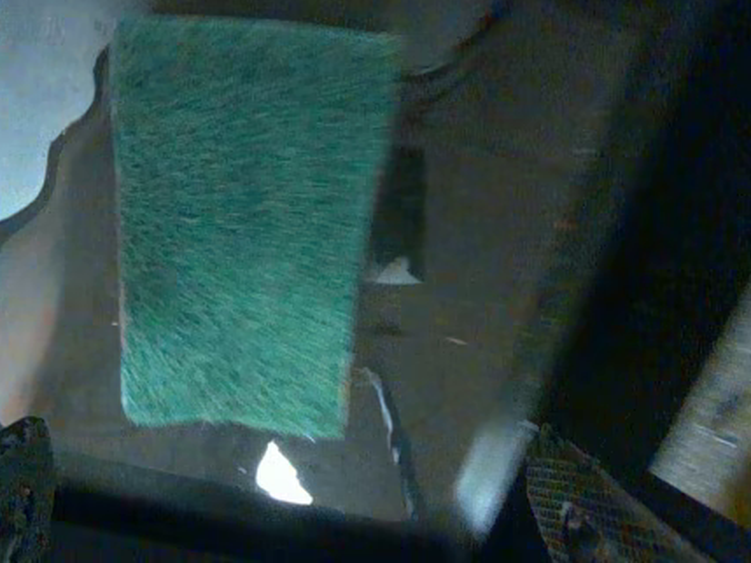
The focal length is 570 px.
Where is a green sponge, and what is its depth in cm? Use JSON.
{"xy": [256, 100], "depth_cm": 11.1}
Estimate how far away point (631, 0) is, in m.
0.132
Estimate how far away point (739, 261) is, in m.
0.128
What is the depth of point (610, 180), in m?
0.146
